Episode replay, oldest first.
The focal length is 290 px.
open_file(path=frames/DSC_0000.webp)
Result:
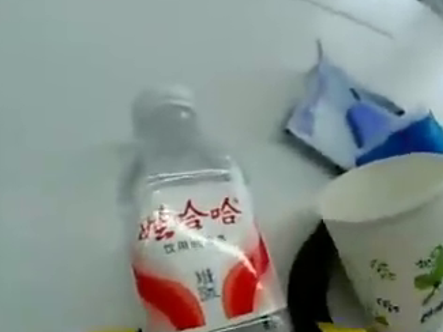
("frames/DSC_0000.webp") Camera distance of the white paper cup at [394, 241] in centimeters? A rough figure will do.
9
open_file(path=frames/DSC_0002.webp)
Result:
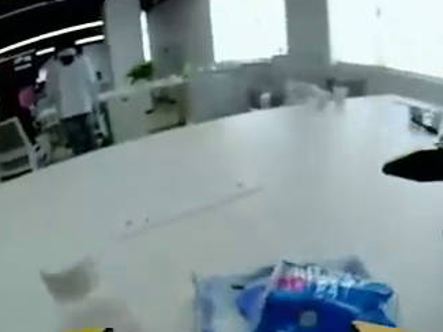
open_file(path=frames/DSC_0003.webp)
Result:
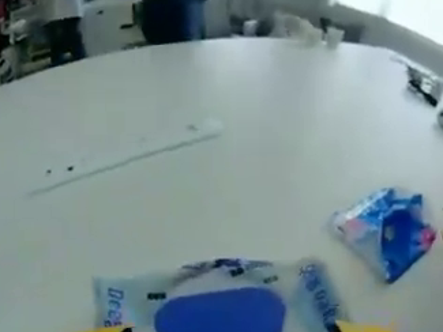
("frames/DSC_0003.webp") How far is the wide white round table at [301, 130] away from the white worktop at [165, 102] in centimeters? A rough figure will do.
26
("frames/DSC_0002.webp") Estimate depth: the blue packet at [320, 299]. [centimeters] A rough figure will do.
23
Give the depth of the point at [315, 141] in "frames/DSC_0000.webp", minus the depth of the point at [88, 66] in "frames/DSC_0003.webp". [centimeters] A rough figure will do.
-55
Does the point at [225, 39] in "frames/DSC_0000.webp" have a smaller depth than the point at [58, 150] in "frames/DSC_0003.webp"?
yes
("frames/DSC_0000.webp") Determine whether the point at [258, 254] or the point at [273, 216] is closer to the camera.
point at [258, 254]
